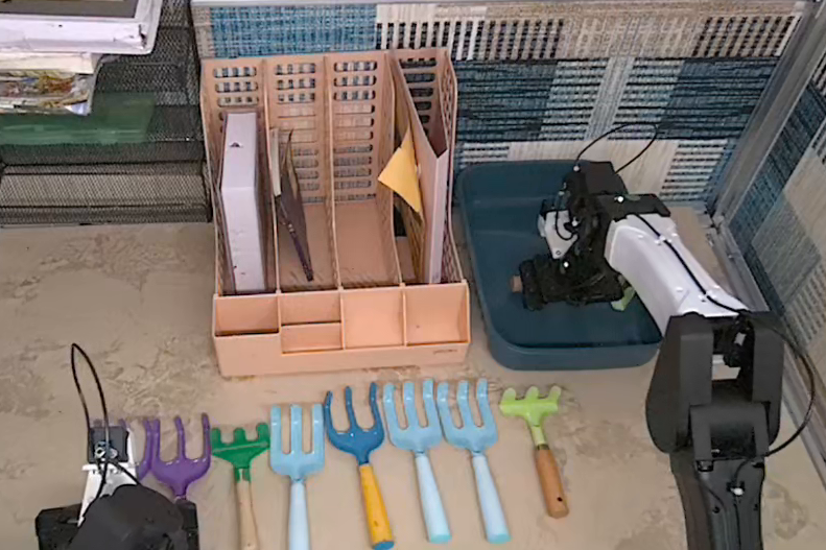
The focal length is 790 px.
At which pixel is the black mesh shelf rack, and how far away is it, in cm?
(139, 143), 96.8 cm
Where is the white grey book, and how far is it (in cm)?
(242, 177), 98.4 cm
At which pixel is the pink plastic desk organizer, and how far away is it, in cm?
(317, 190), 122.3 cm
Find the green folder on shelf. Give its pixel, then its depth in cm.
(109, 120), 103.2 cm
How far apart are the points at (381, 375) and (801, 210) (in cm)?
62.2
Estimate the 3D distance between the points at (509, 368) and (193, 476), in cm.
42.4
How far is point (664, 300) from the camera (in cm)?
73.1
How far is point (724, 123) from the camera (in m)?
1.16
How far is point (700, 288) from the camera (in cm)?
72.3
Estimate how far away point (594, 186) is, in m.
0.93
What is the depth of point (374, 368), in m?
1.06
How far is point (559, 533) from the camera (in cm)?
91.4
